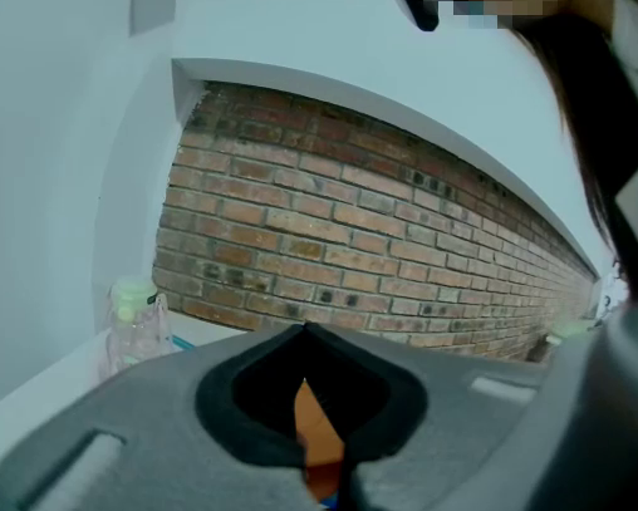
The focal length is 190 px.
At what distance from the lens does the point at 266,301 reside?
0.51 meters

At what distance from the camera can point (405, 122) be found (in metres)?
0.43

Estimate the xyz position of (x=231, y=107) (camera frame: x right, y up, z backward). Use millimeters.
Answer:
(-249, 424, -417)

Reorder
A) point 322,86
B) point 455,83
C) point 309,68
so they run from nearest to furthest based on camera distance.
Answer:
point 309,68, point 322,86, point 455,83

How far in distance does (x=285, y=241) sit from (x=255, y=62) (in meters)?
0.45

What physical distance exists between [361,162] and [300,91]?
259mm

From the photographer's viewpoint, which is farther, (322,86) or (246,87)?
(246,87)

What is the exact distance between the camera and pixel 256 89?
420 millimetres

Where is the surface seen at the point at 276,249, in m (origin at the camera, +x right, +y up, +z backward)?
(-0.112, 0.016, -0.499)

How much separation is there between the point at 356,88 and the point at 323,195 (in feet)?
0.93

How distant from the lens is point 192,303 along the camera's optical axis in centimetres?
47.6

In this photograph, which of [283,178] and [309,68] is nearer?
[309,68]

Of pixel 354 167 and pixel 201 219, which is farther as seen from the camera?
pixel 354 167

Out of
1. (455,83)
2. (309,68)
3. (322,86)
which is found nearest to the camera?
(309,68)

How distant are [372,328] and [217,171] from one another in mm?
653

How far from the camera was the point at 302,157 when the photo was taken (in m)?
0.48

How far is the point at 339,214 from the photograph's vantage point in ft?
1.70

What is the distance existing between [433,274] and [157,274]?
2.854ft

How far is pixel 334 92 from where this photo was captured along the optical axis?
14.55 inches

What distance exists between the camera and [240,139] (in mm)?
439

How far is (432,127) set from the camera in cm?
41.3

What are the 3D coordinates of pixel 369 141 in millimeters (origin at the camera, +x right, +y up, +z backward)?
(158, 341, -505)

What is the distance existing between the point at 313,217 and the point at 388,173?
27.1 centimetres
